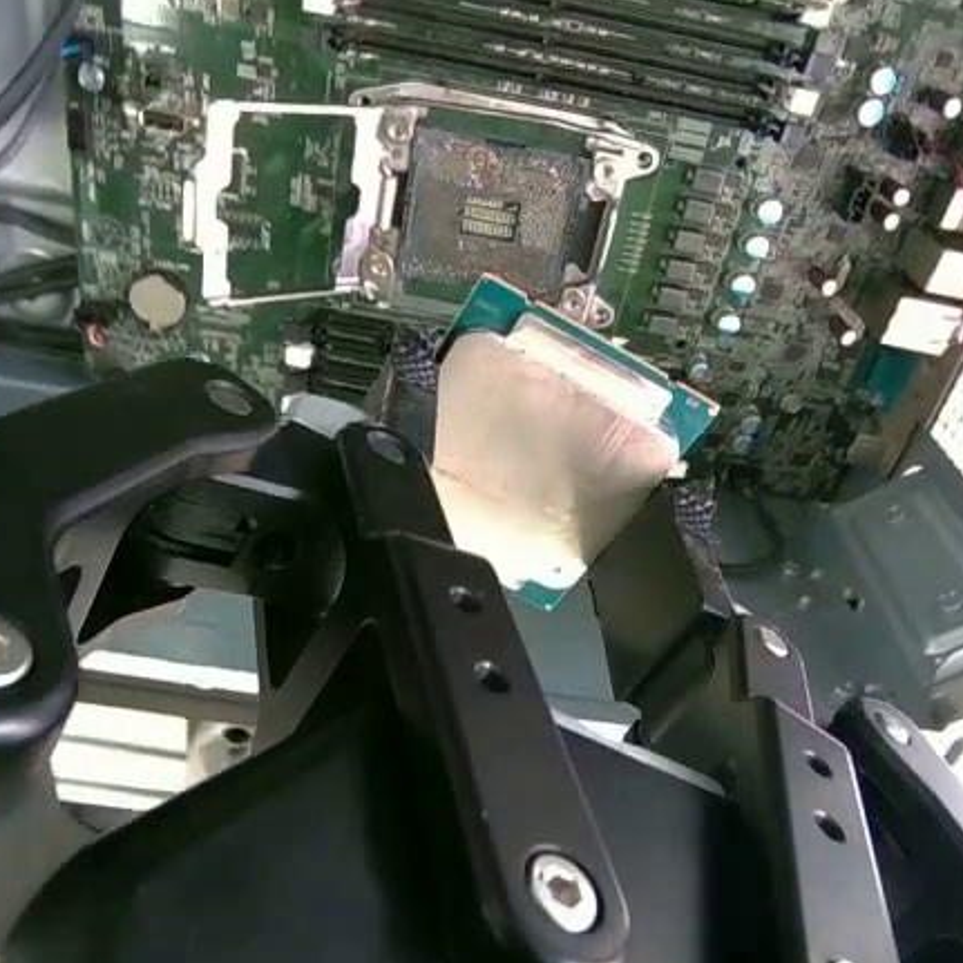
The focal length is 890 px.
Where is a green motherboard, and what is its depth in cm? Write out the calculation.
Location: (698, 166)
Endpoints: (81, 242), (903, 242)
Size in pixels = 903 - 81 = 822 px
Real size: about 28.9 cm
Depth = focal length * real size / size in pixels = 890 * 28.9 / 822 = 31.3 cm
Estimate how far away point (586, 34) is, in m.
0.271
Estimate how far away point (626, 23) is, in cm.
26.9
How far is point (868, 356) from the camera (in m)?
0.330
